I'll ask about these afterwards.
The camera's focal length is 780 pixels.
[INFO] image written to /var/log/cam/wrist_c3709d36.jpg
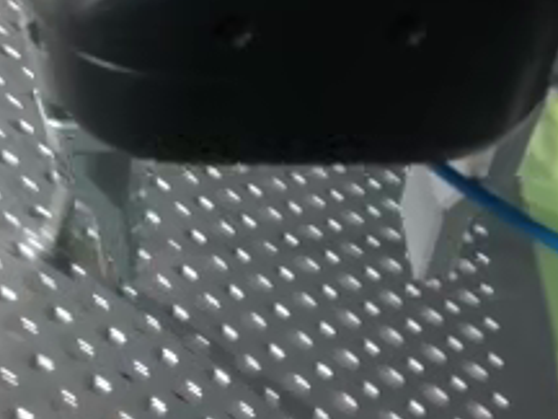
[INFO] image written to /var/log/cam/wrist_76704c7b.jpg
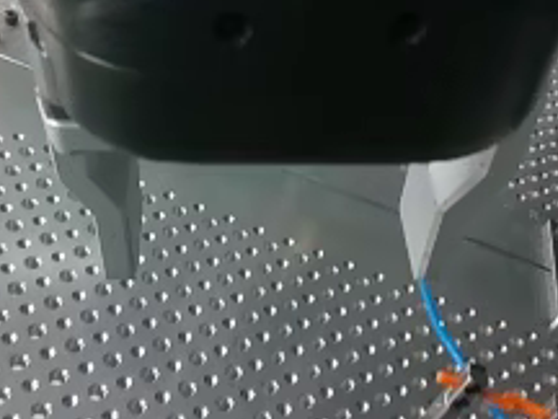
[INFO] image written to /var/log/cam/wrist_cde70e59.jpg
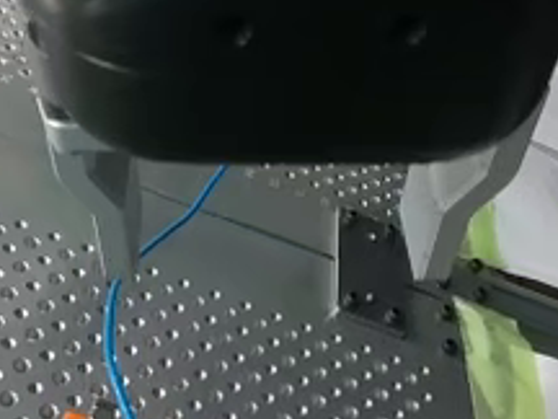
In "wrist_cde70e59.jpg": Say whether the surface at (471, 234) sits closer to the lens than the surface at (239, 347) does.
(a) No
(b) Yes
(a) No
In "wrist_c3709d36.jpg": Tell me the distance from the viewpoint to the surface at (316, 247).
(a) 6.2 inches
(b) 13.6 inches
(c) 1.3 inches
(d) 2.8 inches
(b) 13.6 inches
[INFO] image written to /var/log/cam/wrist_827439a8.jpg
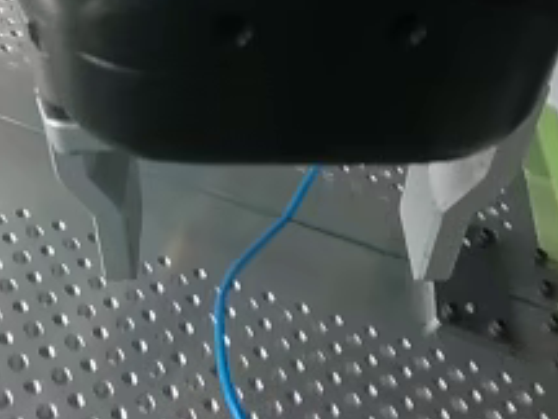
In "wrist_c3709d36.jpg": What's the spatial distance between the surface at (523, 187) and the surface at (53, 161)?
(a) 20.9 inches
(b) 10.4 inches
(b) 10.4 inches
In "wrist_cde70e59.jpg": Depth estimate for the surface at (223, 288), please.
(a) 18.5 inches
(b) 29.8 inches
(a) 18.5 inches
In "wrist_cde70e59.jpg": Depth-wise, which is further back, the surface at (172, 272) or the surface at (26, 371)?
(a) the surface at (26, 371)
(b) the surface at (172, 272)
(b) the surface at (172, 272)
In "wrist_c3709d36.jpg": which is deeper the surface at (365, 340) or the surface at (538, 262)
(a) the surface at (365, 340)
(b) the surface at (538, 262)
(b) the surface at (538, 262)
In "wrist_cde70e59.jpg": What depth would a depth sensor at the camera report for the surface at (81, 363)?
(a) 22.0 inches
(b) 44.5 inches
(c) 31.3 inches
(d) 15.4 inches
(d) 15.4 inches
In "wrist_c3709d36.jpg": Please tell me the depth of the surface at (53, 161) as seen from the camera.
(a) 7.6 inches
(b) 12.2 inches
(b) 12.2 inches
